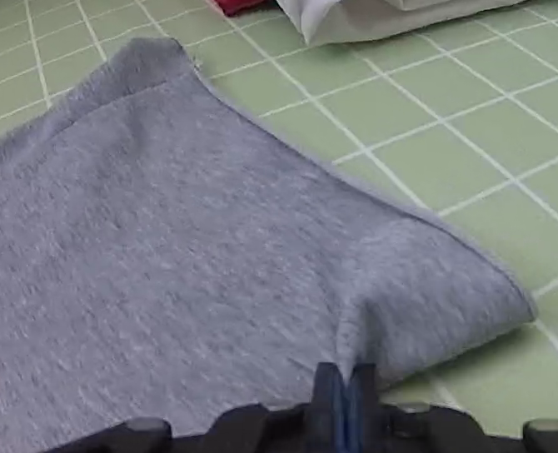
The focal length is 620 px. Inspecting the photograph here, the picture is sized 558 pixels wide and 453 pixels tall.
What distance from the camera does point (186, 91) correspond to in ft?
0.916

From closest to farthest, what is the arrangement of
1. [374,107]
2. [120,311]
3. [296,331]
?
1. [296,331]
2. [120,311]
3. [374,107]

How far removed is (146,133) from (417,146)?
0.372 feet

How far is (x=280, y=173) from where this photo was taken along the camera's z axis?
0.230m

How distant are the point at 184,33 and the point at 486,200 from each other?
0.206 metres

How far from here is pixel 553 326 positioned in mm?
168

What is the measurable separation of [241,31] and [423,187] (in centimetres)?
16.2

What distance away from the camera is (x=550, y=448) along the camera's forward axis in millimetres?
77

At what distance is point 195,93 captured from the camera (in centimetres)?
27.7

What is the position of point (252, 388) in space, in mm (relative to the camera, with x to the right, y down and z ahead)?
(-7, 41, 154)

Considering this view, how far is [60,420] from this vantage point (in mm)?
160

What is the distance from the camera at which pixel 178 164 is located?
243 mm

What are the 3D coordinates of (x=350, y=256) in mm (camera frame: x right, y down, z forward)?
(21, 9, 186)

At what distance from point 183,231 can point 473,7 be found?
20.2 centimetres

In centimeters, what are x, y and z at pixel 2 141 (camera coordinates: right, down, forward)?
(-13.0, -3.9, 27.0)

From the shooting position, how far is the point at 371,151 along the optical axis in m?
0.237

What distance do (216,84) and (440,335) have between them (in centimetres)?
18.3

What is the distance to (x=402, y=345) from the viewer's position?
0.149m

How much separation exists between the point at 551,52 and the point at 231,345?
0.724 ft

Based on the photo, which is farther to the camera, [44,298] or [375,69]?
[375,69]

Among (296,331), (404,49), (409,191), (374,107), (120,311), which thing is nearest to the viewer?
(296,331)

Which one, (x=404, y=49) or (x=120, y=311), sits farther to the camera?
(x=404, y=49)
